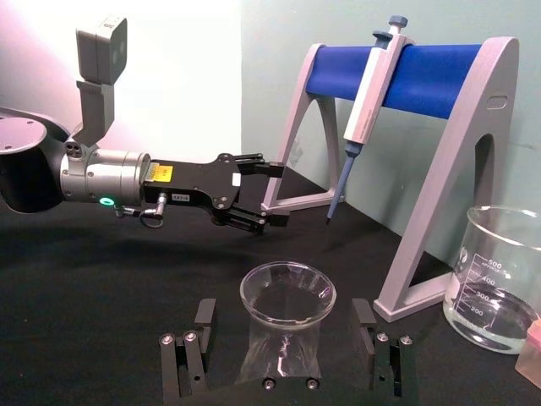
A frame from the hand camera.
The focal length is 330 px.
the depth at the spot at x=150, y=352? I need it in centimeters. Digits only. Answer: 29.6
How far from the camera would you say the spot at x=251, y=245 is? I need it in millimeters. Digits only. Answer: 471
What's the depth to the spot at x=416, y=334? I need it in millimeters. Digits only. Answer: 328
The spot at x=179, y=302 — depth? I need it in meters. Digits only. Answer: 0.358
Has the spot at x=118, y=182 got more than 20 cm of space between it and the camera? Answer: Yes
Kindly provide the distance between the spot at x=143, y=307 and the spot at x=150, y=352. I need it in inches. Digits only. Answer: 2.5
